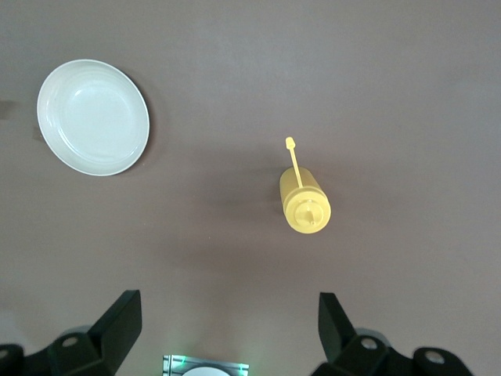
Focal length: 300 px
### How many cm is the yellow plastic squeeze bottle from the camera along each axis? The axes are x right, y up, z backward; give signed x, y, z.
7.3, -2.4, -40.2

